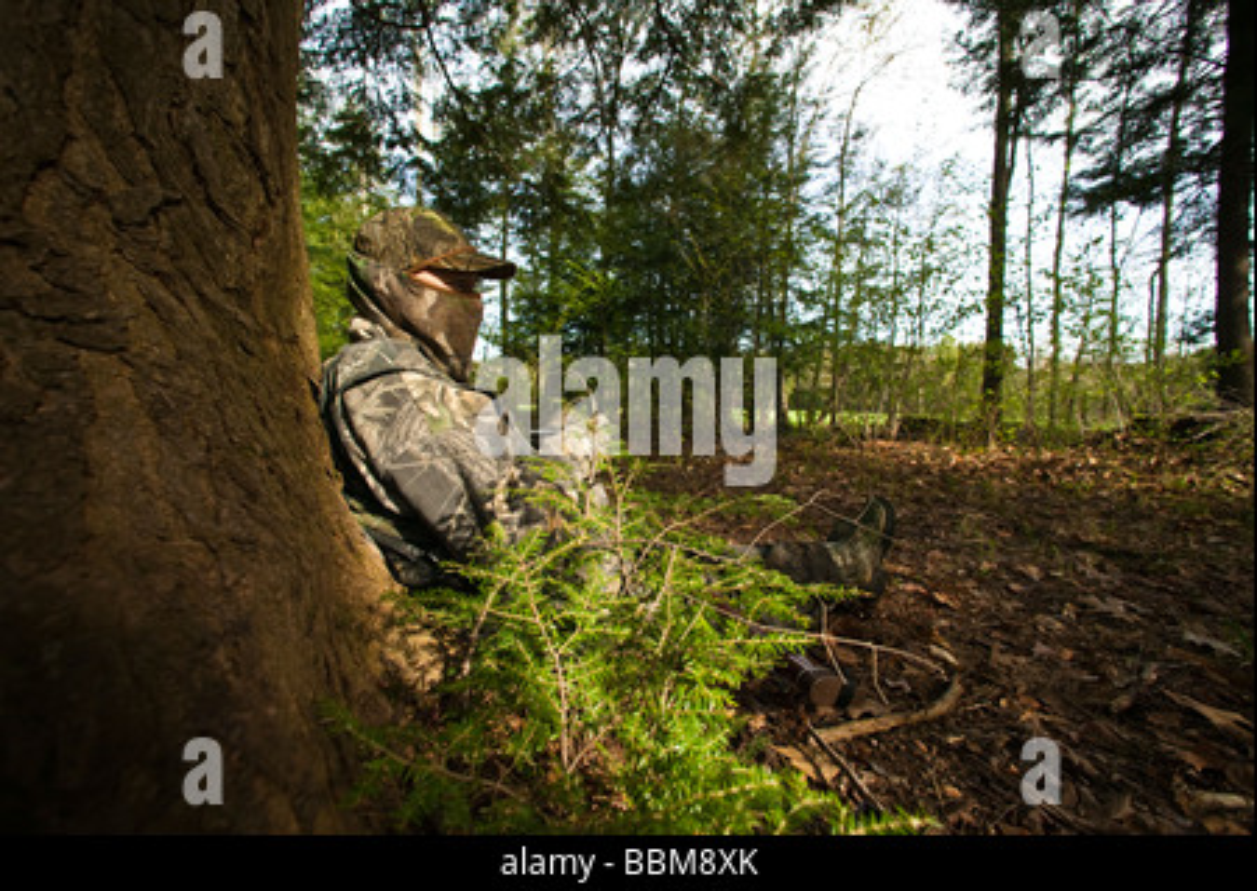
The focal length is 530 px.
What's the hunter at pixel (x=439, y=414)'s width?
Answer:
Roughly 20.0 in.
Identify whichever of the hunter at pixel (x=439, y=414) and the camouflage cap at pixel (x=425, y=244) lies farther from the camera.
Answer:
I think the camouflage cap.
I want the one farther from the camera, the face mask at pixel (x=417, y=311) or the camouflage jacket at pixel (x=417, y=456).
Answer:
The face mask is deeper.
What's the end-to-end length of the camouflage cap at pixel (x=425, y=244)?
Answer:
It measures roughly 12.2 in.
